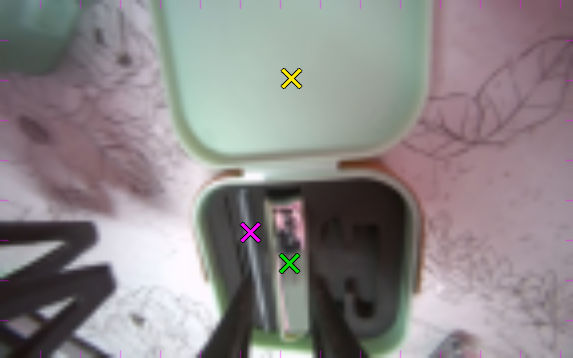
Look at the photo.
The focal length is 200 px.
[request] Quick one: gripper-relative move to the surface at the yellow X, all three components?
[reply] To bring the fingertips to the surface at the yellow X, the gripper must move 0.1 in to the right, 3.3 in up and 1.2 in forward.
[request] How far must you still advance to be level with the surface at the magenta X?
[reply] Ignoring sideways offset, the surface at the magenta X is ahead of the fingertips along the gripper's axis by 0.7 in.
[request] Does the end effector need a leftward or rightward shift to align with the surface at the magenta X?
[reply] The surface at the magenta X is positioned to the gripper's left.
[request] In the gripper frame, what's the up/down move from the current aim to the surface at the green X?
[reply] Looking through the wrist camera, the vertical separation between the gripper's forward line and the surface at the green X is 0.2 in up.
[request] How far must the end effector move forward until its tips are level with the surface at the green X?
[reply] In the gripper's forward direction, the gap from the tips to the surface at the green X measures 0.4 in.
